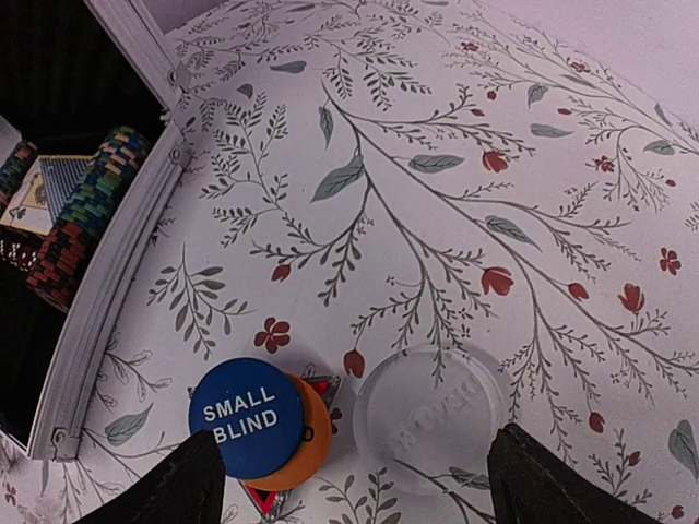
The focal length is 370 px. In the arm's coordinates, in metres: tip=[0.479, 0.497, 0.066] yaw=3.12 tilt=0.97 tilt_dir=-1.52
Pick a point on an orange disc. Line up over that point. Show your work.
Orange disc: pixel (304, 464)
Where the gripper would land: (369, 451)
Offset right in the picture ≈ -0.023 m
Offset up in the picture ≈ -0.004 m
Picture right, in the arm's axes = (cos(yaw), sin(yaw)) = (cos(3.12), sin(3.12)) = (-1.000, 0.022)
Picture up, in the arm's axes = (-sin(yaw), cos(yaw)) = (-0.022, -1.000)
Move = offset right * picture right + offset up * picture up = -0.023 * (-1.000, 0.022) + (-0.004) * (-0.022, -1.000) = (0.023, 0.003) m
New position = tip + move = (0.479, 0.497) + (0.023, 0.003) = (0.502, 0.500) m
Length of the move = sqrt(0.023^2 + 0.003^2) = 0.023 m
Lined up before the move (within 0.02 m)? 0.023 >= 0.02, so no
